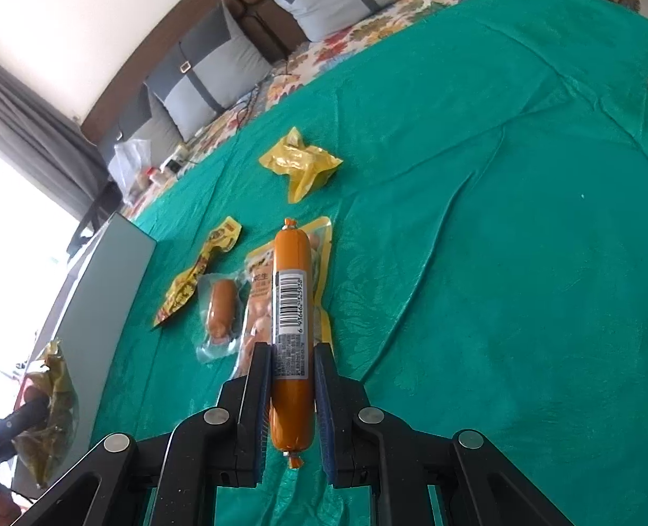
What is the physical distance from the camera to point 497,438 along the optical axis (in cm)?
11.6

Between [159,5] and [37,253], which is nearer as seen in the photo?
[159,5]

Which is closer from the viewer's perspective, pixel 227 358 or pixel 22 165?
pixel 227 358

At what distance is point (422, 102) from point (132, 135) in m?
1.588

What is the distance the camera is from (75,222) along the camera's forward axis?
1.660 meters

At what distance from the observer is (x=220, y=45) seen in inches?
43.19

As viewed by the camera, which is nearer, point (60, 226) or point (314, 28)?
point (314, 28)

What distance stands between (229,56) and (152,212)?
0.836 metres

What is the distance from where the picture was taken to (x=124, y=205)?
1647mm

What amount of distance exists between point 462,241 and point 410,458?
0.495ft

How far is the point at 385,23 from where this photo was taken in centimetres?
79.0

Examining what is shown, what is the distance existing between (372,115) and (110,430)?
0.490 meters

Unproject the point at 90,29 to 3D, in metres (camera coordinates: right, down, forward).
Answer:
(-1.211, -1.298, 1.089)

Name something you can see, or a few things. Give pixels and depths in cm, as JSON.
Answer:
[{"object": "orange sausage stick", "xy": [290, 300], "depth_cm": 12.3}, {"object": "crumpled yellow packet", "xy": [300, 162], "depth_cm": 32.8}, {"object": "box", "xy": [100, 278], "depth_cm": 43.6}, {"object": "peanut bag", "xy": [260, 283], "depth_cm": 23.9}, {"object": "longan bag", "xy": [54, 417], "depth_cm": 17.7}, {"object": "small sealed sausage", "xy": [219, 310], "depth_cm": 27.0}]

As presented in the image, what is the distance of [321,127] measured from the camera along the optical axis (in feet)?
1.301

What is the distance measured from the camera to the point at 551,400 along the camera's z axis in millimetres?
110

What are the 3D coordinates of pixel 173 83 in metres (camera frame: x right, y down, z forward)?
(-0.656, -0.825, 1.212)

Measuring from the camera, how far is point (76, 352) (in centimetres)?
36.3
